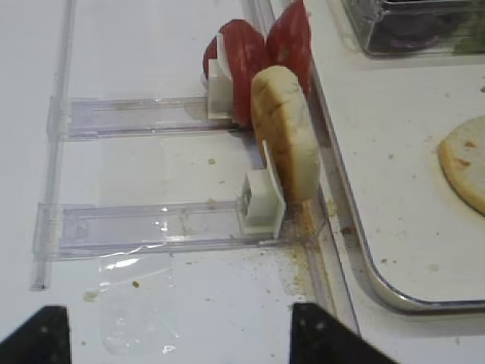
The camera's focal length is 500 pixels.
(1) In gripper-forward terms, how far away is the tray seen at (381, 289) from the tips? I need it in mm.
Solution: 154 millimeters
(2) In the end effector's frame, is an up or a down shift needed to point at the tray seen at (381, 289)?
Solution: down
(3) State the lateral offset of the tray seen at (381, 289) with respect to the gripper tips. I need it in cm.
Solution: 11.9 centimeters right
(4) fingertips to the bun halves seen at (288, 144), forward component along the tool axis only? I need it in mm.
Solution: 163 millimeters
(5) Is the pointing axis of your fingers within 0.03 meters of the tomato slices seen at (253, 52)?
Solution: nope
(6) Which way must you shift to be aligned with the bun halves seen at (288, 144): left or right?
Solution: right
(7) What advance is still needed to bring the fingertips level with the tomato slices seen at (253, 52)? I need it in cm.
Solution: 25.3 centimeters
